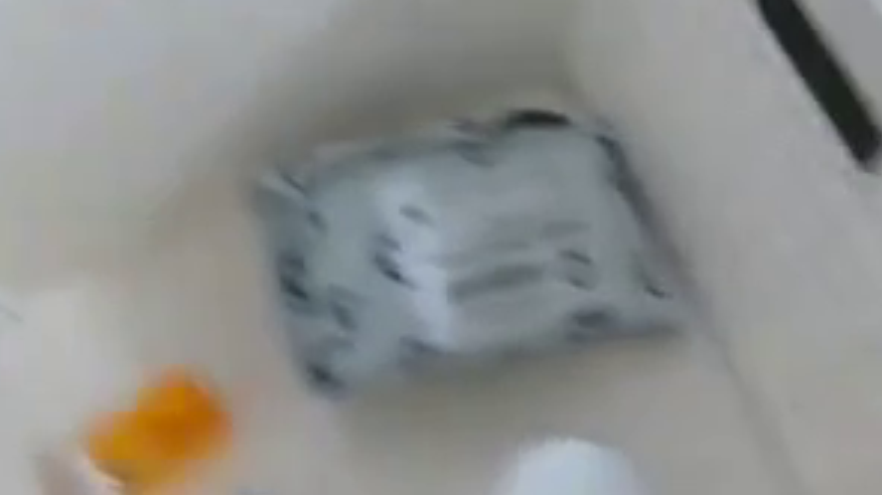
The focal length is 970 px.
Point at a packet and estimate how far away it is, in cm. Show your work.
Position in the image: (475, 243)
Edge pixels: (444, 120), (493, 360)
Size in pixels = sqrt((493 - 444)^2 + (360 - 120)^2) = 245 px
Actual size ≈ 11.6 cm
Depth = focal length * actual size / size in pixels = 970 * 11.6 / 245 = 45.9 cm
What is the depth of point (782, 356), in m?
0.417
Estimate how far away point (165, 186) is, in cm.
48.6
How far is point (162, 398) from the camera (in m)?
0.480
